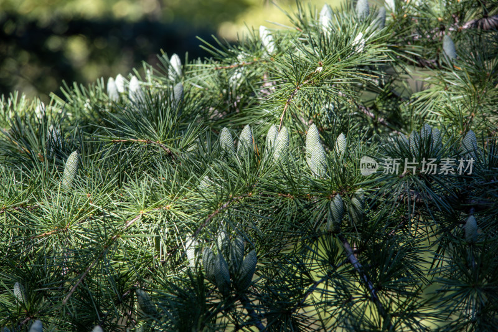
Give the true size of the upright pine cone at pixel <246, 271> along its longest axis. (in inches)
About 2.1 inches
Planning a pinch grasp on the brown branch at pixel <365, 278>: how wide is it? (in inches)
About 0.3 inches
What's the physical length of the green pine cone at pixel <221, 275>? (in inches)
About 2.0 inches
